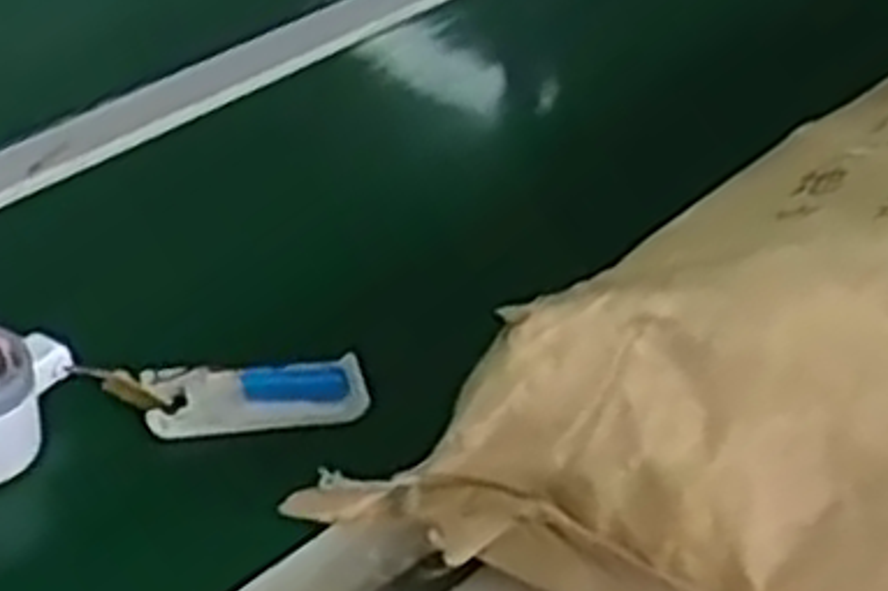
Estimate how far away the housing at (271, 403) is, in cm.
72.7
